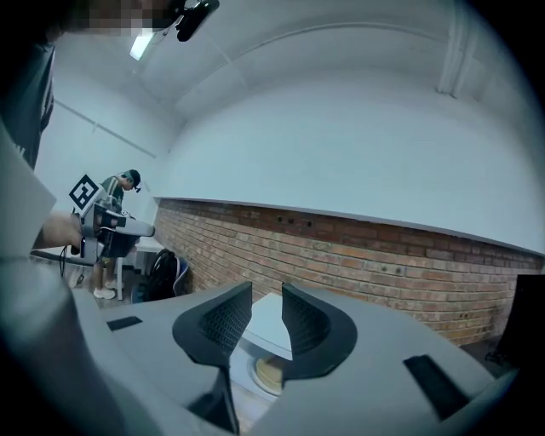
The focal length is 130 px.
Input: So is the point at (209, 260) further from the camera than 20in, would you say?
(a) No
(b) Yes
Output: b
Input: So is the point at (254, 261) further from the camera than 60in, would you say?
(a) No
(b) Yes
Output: a
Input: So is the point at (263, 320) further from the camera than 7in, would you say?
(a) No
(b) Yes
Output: b
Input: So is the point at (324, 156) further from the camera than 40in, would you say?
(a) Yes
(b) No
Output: b
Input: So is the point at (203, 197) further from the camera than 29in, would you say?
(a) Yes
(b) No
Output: a
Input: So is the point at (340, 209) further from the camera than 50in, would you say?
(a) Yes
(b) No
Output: b
